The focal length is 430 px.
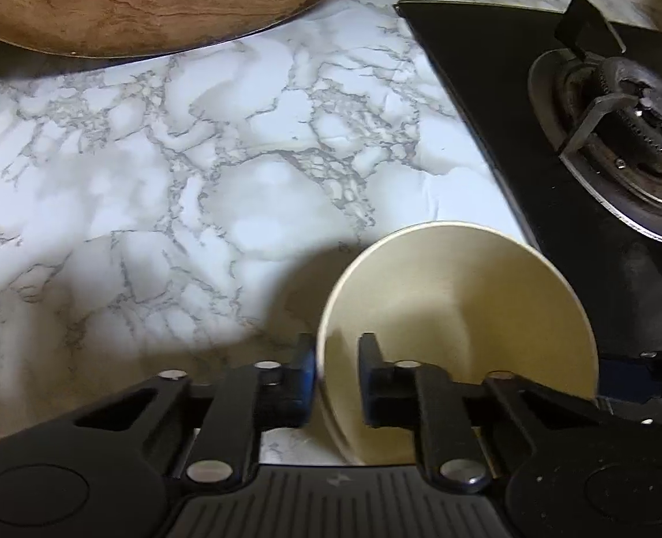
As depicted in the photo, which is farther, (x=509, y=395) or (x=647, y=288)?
(x=647, y=288)

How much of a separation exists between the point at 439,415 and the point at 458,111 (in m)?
0.259

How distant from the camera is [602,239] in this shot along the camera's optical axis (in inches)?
9.56

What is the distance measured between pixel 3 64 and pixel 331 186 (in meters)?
0.313

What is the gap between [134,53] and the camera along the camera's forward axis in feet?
0.875

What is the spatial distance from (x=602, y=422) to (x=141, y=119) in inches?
11.39

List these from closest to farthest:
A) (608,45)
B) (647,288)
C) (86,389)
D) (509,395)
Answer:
(509,395), (86,389), (647,288), (608,45)

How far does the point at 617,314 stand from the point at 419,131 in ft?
0.572

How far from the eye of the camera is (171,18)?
0.253 meters

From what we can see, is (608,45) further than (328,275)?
Yes

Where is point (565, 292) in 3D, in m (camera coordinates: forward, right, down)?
(0.163, 0.099, 0.011)

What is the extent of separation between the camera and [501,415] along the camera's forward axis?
8.2 centimetres

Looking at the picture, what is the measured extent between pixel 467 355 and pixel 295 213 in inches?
4.64

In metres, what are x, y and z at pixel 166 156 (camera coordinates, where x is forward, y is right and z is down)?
(0.245, -0.101, -0.068)

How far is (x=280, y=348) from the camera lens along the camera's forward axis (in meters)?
0.205

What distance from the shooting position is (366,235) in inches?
9.27

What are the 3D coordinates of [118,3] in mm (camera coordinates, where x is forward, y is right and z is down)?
(222, -143, -174)

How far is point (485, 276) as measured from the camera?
18.6cm

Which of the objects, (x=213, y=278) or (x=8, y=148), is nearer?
(x=213, y=278)

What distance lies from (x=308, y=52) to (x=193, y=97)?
0.094m

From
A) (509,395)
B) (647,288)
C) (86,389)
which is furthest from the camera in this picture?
(647,288)

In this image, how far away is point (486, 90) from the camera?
0.290 metres

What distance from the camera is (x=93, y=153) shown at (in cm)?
24.1
